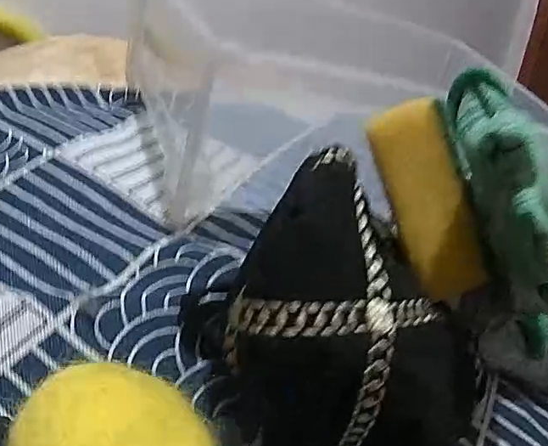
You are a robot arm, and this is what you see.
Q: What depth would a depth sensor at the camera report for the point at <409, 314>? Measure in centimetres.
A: 14.1 cm
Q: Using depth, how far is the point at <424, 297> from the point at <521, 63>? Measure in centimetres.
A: 246.1 cm
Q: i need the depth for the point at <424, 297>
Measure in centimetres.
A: 15.4 cm
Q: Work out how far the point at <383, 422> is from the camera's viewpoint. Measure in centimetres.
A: 13.8 cm
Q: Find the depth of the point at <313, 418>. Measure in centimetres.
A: 13.5 cm
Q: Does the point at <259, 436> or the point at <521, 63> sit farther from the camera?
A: the point at <521, 63>
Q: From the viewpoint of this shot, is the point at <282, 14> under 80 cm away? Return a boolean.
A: true
